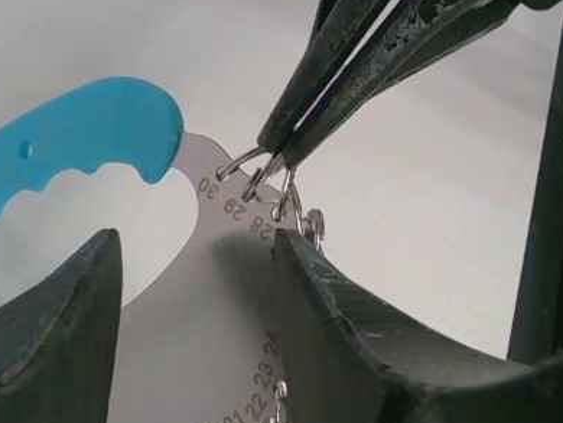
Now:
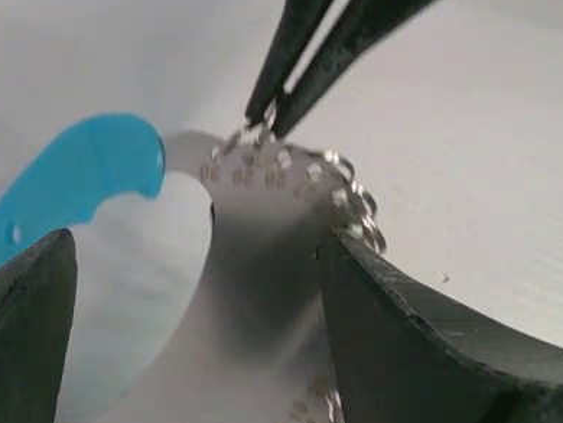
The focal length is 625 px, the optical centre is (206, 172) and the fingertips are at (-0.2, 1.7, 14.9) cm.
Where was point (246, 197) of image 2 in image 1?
[230, 228]
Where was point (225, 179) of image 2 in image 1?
[219, 202]
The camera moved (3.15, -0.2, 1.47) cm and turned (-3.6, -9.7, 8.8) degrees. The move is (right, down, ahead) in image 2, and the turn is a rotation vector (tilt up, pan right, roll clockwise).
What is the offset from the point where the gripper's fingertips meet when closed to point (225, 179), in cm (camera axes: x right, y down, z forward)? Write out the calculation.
Match in image 1: (219, 202)
Lens distortion: small
With the camera's turn undone = (219, 202) rotated by (3.6, 9.7, -8.8) degrees = (327, 152)
Shift in x = 327 - 225 = 102 px
Pixels from centre = 327 - 206 = 121 px
Depth = (focal length · move right - pixels from centre · move ahead) / shift = (625 · 3.15 - 121 · 1.47) / 102 = (1968.75 - 177.87) / 102 = 1790.88 / 102 = 17.6 cm
Right of the camera = (x - centre x) · depth / focal length = (225 - 206) · 17.6 / 625 = 0.5 cm
Down from the camera = (y - centre y) · depth / focal length = (179 - 172) · 17.6 / 625 = 0.2 cm
Offset = (right, down, depth) - fingertips = (0.5, 0.2, 17.6) - (-0.2, 1.7, 14.9) = (0.7, -1.5, 2.7) cm
Between the fingers? no
